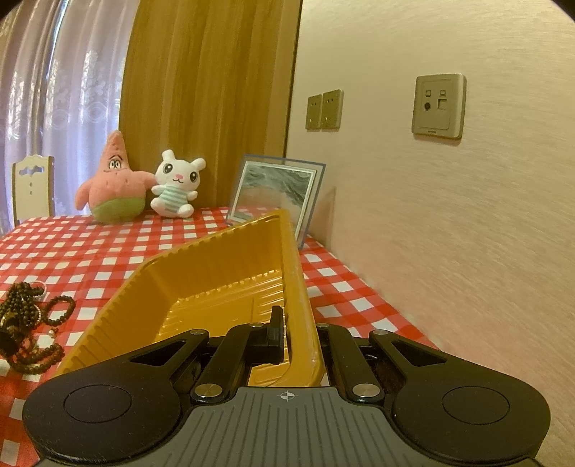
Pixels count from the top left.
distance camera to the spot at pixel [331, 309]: 36 centimeters.
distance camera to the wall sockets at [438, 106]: 26 centimeters.
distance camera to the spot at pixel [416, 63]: 28 centimeters.
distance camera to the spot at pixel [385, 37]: 32 centimeters.
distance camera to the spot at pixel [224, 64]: 62 centimeters.
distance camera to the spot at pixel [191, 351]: 7 centimeters.
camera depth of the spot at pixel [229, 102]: 67 centimeters.
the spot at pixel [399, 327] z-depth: 32 centimeters.
